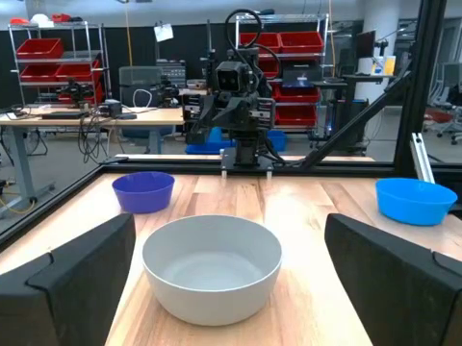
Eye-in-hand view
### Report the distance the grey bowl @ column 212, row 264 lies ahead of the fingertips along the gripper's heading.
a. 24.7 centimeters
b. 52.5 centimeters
a.

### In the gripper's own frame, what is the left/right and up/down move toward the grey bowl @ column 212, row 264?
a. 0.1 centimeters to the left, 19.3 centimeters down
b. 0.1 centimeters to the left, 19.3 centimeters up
a.

